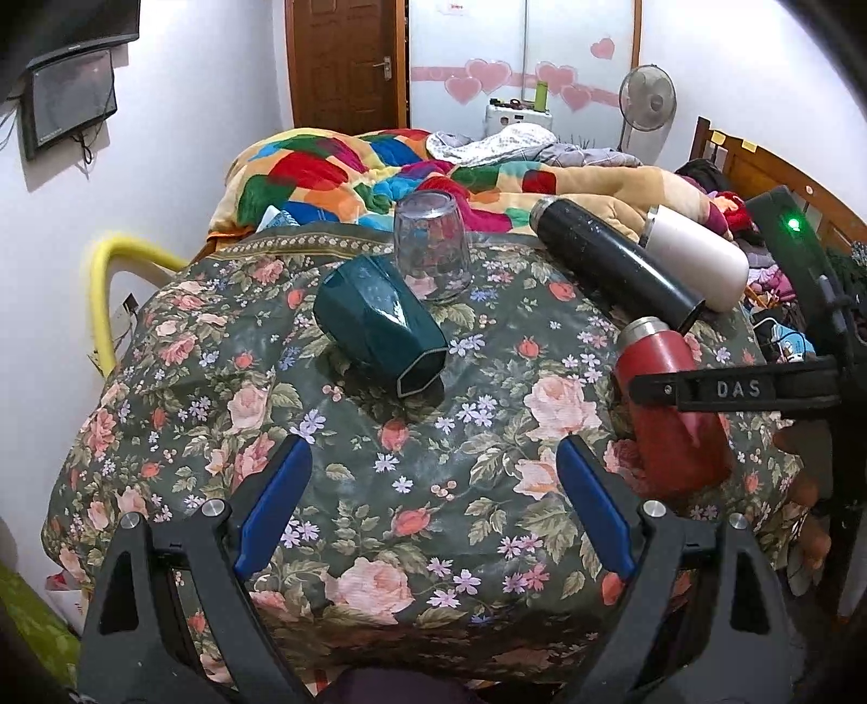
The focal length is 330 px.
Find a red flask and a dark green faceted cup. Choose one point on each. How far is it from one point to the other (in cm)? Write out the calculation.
Red flask: at (684, 450), depth ≈ 14.3 cm
Dark green faceted cup: at (366, 306), depth ≈ 20.3 cm
Gap across the image ≈ 20.2 cm
Depth gap = 20.3 - 14.3 = 6.0 cm
Total distance = √(gap across the image² + depth gap²) = √(20.2² + 6.0²) = 21.1 cm
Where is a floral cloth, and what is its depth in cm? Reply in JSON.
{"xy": [434, 543], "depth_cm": 16.1}
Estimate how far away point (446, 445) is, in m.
0.207
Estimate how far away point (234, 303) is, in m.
0.430
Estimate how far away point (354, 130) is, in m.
2.180
